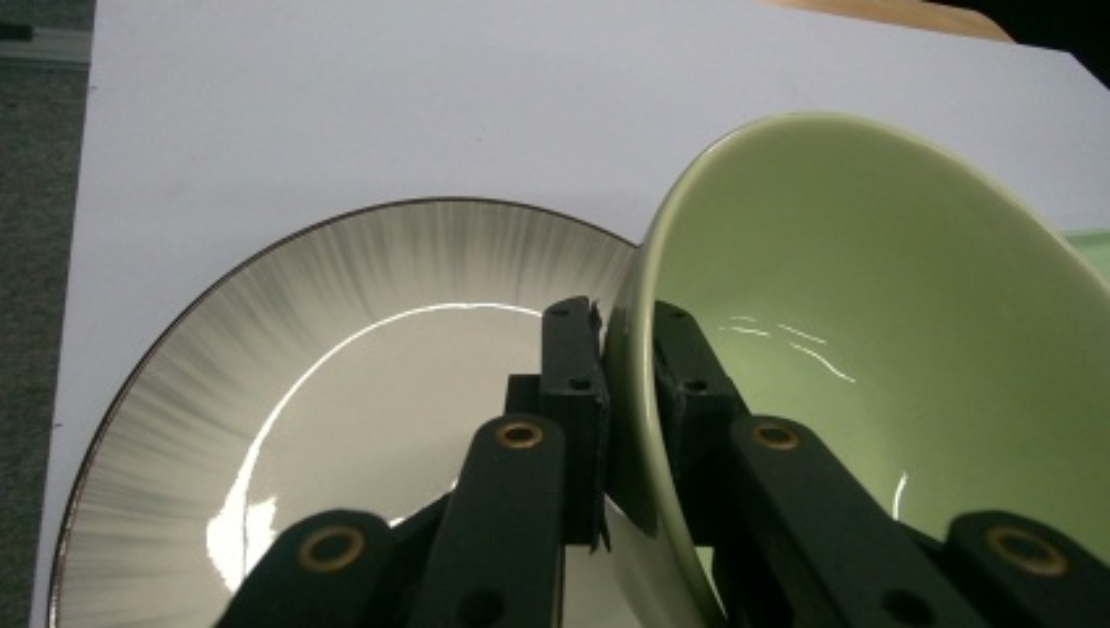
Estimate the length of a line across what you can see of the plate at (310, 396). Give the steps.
Actual span ~ 15.4 cm
Edges: (64, 533), (605, 233)
Apparent span = sqrt((605 - 64)**2 + (533 - 233)**2) = 619 px
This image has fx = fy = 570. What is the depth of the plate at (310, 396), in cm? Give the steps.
Distance from the camera = focal length * actual span / apparent span = 570 * 15.4 / 619 = 14.2 cm
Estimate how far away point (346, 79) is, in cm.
23.3
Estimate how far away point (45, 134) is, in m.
0.91
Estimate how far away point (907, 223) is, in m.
0.12
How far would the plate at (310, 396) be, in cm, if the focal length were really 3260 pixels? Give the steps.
Distance from the camera = focal length * actual span / apparent span = 3260 * 15.4 / 619 = 81.1 cm
